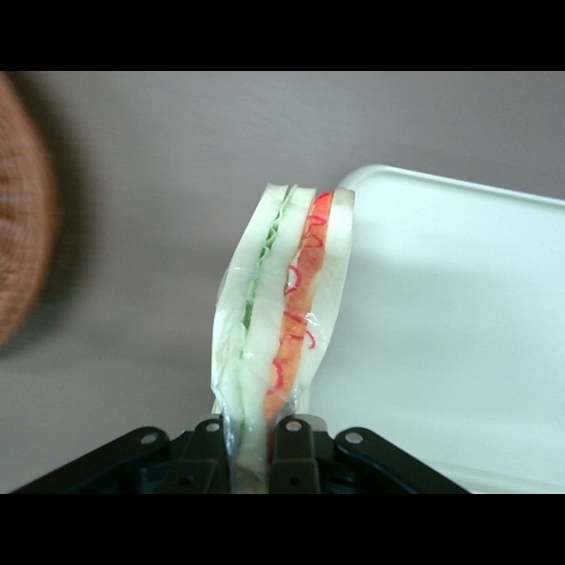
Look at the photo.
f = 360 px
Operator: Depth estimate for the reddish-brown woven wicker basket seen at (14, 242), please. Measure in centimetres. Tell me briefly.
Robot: Looks like 29.4cm.
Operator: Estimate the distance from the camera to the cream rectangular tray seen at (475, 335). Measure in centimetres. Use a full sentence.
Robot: The camera is 29.7cm from the cream rectangular tray seen at (475, 335).
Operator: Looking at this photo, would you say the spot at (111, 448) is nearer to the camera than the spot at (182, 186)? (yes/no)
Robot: Yes
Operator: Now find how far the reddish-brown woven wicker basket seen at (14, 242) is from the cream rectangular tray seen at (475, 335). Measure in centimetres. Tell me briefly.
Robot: Approximately 38.5cm.
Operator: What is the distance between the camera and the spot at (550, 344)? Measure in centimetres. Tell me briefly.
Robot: The camera is 29.4cm from the spot at (550, 344).
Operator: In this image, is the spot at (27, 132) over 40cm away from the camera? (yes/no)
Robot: No
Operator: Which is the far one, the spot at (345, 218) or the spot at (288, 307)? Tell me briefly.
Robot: It's the spot at (345, 218).
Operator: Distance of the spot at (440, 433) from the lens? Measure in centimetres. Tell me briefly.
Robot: Roughly 32.3cm.
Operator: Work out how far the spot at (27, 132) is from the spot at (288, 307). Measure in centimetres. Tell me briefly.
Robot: About 21.3cm.
